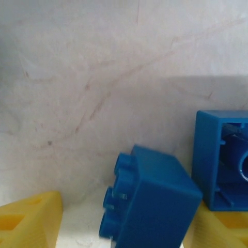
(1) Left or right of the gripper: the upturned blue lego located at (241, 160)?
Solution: Right.
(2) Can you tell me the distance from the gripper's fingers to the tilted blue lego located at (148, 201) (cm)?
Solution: About 3.8 centimetres from the tilted blue lego located at (148, 201).
